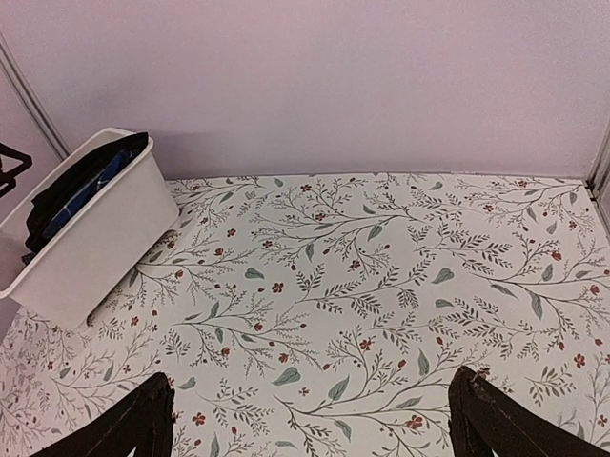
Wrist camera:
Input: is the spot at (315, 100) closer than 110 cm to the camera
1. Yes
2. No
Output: 1.
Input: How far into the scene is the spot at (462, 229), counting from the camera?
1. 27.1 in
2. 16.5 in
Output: 2.
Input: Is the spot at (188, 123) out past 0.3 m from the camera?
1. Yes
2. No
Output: 1.
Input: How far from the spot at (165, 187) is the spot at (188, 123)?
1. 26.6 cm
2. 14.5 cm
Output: 2.
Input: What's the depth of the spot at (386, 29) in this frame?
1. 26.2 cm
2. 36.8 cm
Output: 2.
